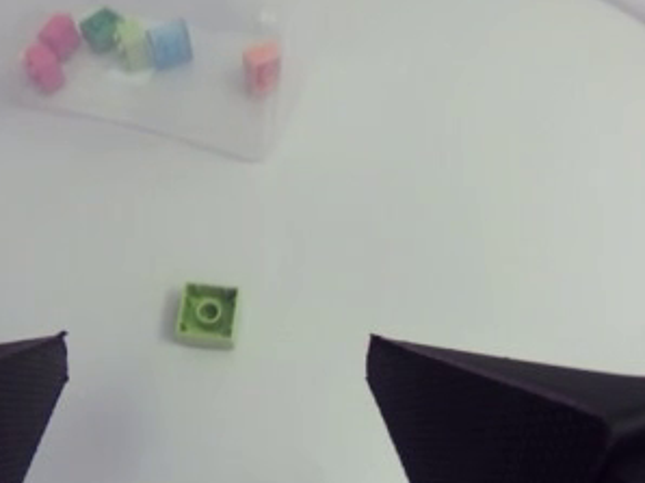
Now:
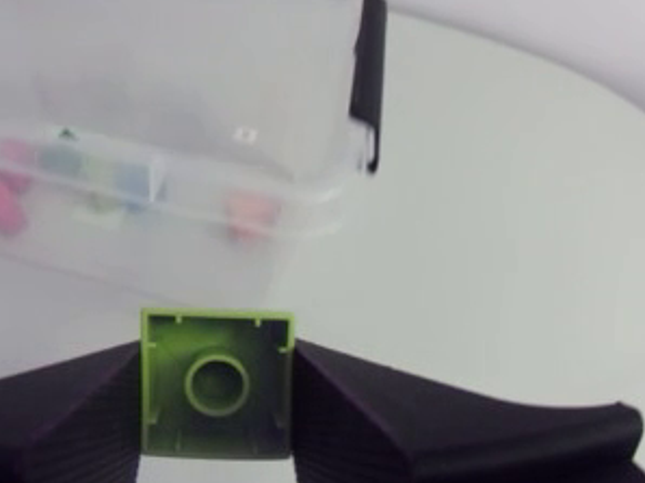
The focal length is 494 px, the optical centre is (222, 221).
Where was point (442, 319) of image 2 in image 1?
[451, 171]
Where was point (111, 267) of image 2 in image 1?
[136, 103]
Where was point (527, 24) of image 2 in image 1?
out of view
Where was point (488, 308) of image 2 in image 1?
[499, 168]
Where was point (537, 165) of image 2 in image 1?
[555, 61]
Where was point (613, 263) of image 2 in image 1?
[633, 154]
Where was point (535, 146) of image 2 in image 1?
[554, 45]
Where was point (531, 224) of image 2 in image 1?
[546, 105]
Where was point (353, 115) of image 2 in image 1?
out of view
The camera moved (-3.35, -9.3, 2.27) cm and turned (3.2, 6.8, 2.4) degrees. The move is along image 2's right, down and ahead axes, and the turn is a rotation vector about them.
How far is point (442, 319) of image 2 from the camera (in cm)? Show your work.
Match in image 1: (451, 171)
Lens distortion: too large to triangulate
Depth ~ 32.1 cm
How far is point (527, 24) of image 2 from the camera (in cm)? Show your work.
Match in image 1: out of view, so can't triangulate
Depth ~ 49.6 cm
